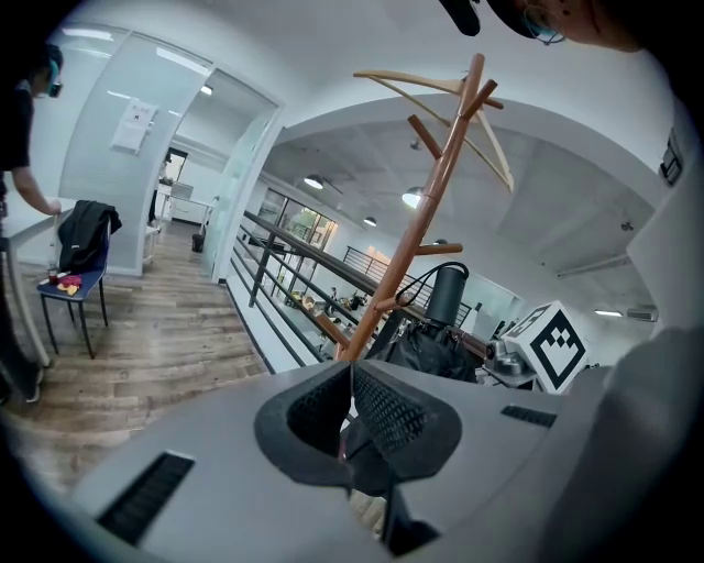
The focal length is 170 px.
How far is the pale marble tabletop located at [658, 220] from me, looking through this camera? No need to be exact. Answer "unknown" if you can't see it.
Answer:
unknown
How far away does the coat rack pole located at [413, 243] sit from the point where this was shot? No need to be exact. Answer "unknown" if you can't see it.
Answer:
0.3 metres.
